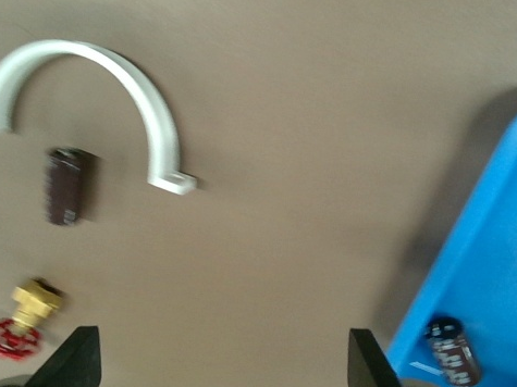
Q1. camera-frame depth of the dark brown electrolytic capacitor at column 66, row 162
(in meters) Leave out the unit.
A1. 0.340

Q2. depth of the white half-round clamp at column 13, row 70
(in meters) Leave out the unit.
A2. 0.328

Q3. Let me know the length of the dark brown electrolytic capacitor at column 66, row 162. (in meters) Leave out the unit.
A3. 0.065

